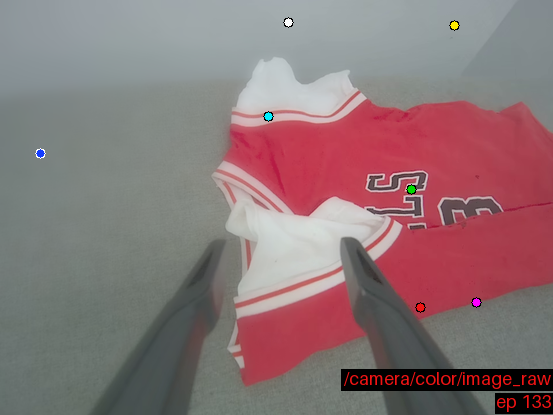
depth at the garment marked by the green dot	28.6 cm
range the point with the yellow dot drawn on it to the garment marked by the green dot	48.1 cm
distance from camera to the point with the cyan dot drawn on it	30.1 cm
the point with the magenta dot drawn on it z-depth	25.1 cm
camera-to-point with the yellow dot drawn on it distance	53.2 cm
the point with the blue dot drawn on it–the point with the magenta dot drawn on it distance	44.5 cm
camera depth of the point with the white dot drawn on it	44.5 cm
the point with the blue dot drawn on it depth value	28.4 cm
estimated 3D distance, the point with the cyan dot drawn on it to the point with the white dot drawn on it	24.9 cm
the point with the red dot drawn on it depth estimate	23.8 cm
